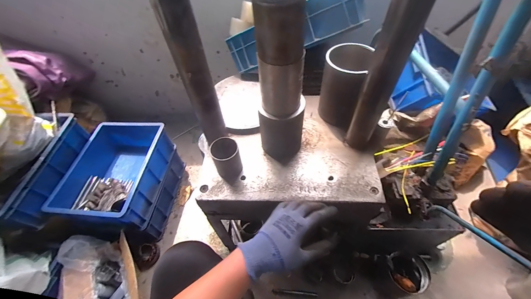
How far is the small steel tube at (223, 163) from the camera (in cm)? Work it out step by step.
Edge pixels: (218, 138), (235, 181)
True size ~ 12.0 cm
Apparent size = sqrt((235 - 218)**2 + (181 - 138)**2) = 46 px
Focal length ~ 230 px
Depth = focal length * true size / apparent size = 230 * 12.0 / 46 = 60.0 cm
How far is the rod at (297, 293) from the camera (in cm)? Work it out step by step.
Edge pixels: (271, 291), (318, 295)
True size ~ 16.3 cm
Apparent size = sqrt((318 - 271)**2 + (295 - 291)**2) = 47 px
Depth = focal length * true size / apparent size = 230 * 16.3 / 47 = 79.8 cm
